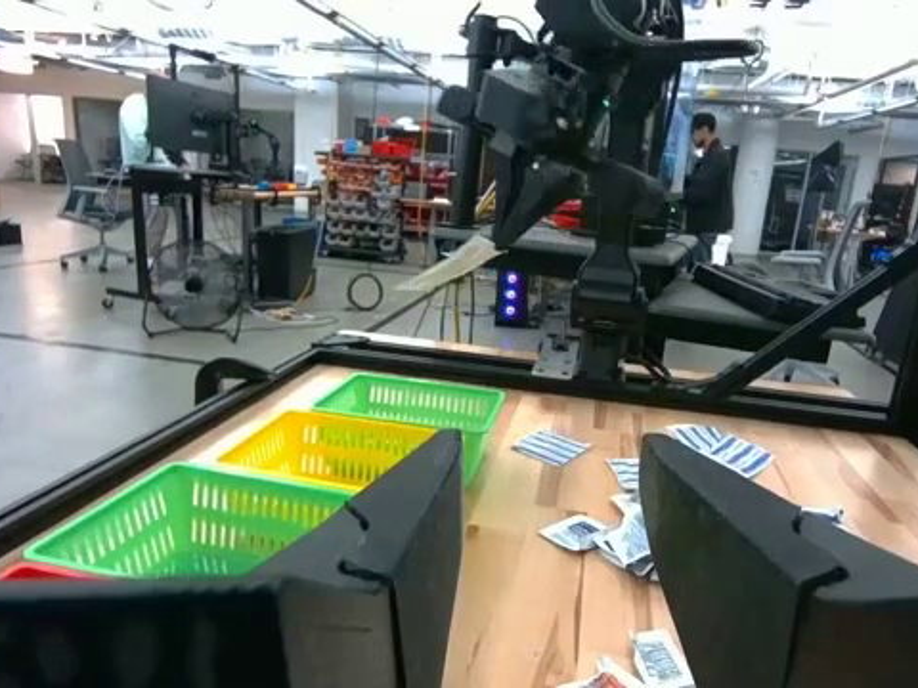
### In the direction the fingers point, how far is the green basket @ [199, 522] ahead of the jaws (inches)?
roughly 8.8 inches

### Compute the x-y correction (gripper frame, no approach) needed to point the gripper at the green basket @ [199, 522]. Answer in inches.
left by 7.8 inches; down by 7.1 inches

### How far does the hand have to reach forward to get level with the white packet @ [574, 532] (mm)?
roughly 277 millimetres

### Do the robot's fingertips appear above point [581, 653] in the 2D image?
yes

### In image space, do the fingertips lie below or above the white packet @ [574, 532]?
above

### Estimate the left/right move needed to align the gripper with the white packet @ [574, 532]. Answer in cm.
right by 4.2 centimetres

